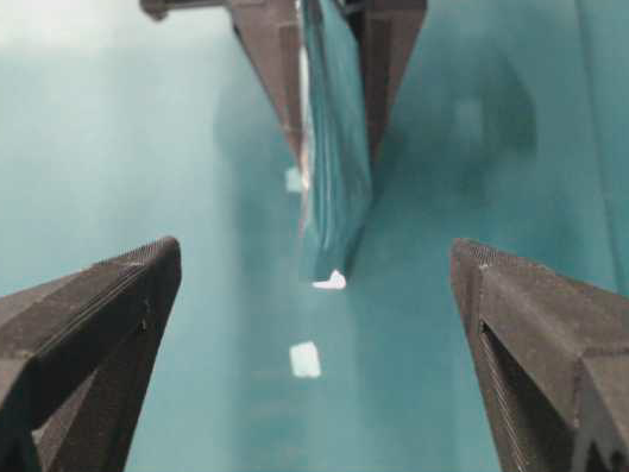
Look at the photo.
> How far is the point at (x=55, y=215) to the point at (x=463, y=358)?
A) 35.5 cm
B) 12.9 cm
C) 7.7 cm
D) 21.4 cm
D)
> How far is the point at (x=350, y=71) to the point at (x=308, y=312)?
A) 13.5 cm
B) 62.5 cm
C) 29.0 cm
D) 134.8 cm
A)
> How far is the point at (x=364, y=155) to the point at (x=427, y=152)?
A) 7.4 cm
B) 11.5 cm
C) 18.1 cm
D) 28.3 cm
B)
> Camera distance of the point at (x=308, y=312)?
A) 20.2 cm
B) 37.9 cm
B)
> the depth at the point at (x=350, y=71)?
A) 13.9 cm
B) 28.9 cm
C) 60.4 cm
B)
> Which of the point at (x=463, y=358) and the point at (x=364, y=155) is at the front, depth-wise?
A) the point at (x=463, y=358)
B) the point at (x=364, y=155)
B)
